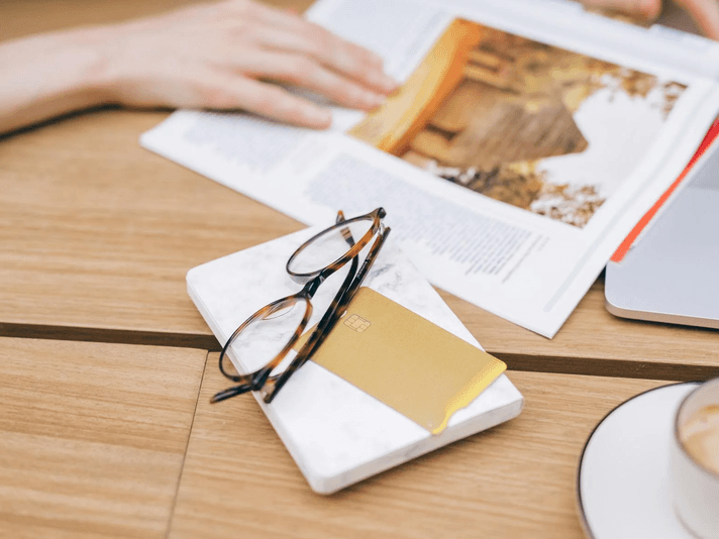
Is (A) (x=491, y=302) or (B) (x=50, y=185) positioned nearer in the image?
(A) (x=491, y=302)

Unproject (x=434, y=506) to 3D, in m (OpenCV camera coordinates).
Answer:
(0.04, 0.14, 0.43)

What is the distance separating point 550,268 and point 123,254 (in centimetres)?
34

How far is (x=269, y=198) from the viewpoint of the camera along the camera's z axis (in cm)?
64

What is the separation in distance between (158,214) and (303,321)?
22 cm

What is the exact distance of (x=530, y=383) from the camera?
1.64ft

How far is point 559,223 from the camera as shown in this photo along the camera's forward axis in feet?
1.95

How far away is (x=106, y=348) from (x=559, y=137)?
41 centimetres

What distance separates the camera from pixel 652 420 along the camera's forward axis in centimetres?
44

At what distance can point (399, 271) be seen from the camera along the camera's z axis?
0.54 metres

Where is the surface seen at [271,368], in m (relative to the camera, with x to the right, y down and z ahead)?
(-0.05, 0.06, 0.45)

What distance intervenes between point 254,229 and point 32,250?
178 mm

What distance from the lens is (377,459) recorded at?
432mm

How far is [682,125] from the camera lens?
0.65 m

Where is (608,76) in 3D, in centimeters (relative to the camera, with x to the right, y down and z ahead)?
(24, -18, 70)

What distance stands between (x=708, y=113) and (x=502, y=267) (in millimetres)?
260

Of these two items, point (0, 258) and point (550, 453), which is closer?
point (550, 453)

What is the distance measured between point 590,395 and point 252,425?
0.22 m

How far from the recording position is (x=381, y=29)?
2.66 feet

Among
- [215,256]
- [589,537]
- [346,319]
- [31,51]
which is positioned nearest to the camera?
[589,537]

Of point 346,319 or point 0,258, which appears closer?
point 346,319

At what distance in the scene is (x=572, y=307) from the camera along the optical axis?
0.53 m

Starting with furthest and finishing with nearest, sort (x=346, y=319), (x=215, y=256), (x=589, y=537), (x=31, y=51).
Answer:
(x=31, y=51) → (x=215, y=256) → (x=346, y=319) → (x=589, y=537)
